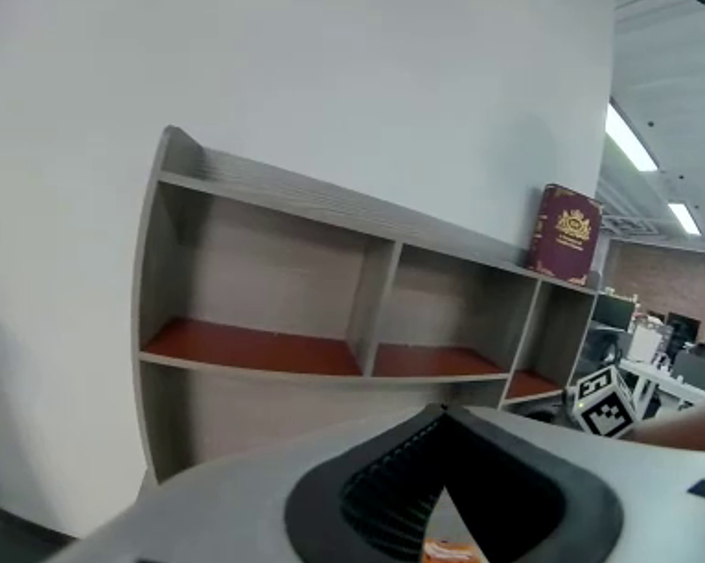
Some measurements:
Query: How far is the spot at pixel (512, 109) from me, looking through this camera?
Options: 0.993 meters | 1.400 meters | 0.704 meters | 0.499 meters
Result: 0.499 meters
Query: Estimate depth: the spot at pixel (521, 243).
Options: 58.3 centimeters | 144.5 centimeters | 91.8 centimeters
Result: 58.3 centimeters
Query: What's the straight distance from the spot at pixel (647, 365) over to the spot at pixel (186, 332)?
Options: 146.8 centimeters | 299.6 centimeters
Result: 299.6 centimeters
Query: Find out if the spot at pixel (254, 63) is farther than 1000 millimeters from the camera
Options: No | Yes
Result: No
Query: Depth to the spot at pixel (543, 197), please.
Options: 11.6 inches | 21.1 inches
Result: 21.1 inches
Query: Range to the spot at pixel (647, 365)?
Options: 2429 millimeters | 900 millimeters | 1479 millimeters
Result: 1479 millimeters
